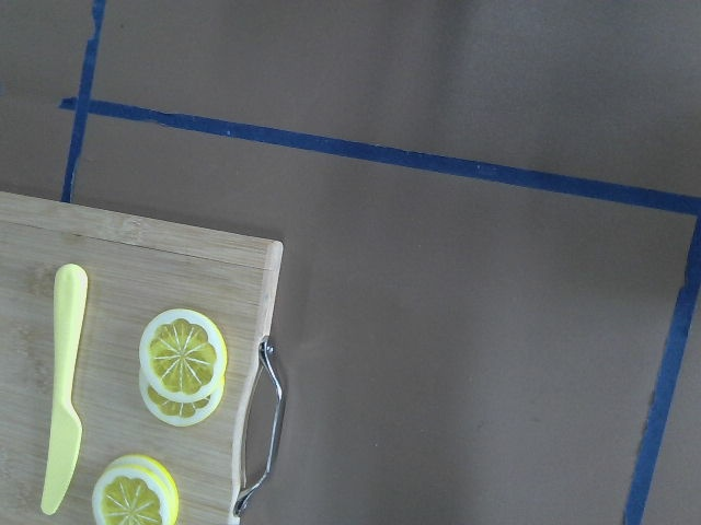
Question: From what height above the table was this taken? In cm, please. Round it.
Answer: 31

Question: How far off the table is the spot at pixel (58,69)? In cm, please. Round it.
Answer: 0

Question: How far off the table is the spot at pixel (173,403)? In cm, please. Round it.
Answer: 2

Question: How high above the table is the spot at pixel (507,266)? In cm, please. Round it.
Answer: 0

